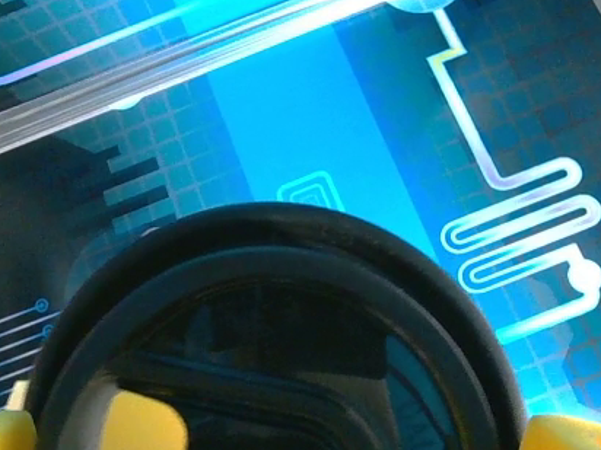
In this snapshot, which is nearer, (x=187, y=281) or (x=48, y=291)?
(x=187, y=281)

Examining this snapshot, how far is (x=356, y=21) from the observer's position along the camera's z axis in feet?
2.632

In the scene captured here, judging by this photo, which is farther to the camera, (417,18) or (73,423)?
(417,18)

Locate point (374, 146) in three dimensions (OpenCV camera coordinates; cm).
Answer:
(9.7, -10.5, 76.5)

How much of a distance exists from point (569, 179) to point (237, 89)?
0.455 metres

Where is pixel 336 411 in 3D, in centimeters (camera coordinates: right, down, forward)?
(0.5, 2.9, 8.7)

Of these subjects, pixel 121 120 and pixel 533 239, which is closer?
pixel 533 239

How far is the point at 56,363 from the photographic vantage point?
8.7 cm

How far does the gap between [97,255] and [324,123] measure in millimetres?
356

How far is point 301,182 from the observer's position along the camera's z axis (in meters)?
0.760

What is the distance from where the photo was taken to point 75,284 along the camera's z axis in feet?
2.439

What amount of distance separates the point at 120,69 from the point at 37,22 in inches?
5.76

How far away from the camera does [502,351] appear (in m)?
0.098

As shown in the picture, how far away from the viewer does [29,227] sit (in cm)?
76.3

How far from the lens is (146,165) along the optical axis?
0.776m

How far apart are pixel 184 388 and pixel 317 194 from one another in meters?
0.672

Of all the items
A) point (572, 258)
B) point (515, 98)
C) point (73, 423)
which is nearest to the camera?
point (73, 423)

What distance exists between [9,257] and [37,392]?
758 mm

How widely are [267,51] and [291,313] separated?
75.9 centimetres

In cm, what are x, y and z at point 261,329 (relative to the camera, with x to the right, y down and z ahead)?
(-0.6, 1.7, 8.9)

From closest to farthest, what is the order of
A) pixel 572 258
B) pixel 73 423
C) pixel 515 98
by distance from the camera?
1. pixel 73 423
2. pixel 572 258
3. pixel 515 98

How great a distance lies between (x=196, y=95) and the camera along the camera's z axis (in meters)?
0.794

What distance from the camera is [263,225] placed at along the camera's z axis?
96 millimetres
